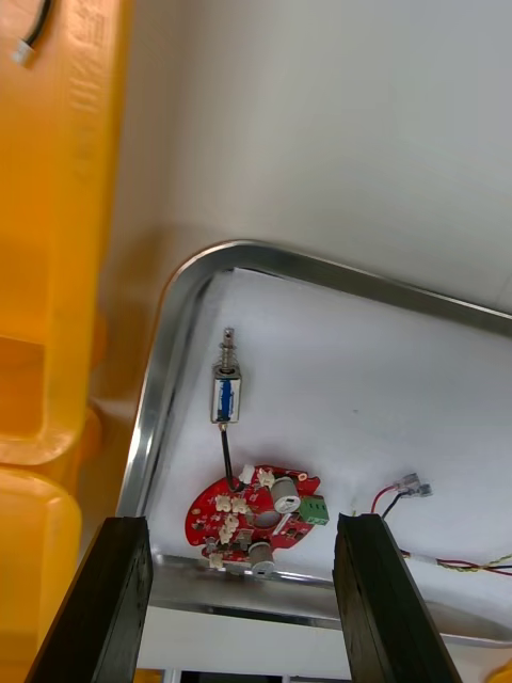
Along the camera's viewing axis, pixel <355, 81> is 179 millimeters out.
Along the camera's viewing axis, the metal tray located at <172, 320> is 191 millimeters out.
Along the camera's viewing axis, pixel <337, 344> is 232 millimeters out.
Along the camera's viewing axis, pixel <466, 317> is 201 millimeters out.
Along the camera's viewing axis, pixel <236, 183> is 194 millimeters out.
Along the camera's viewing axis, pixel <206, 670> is 375 millimeters out.
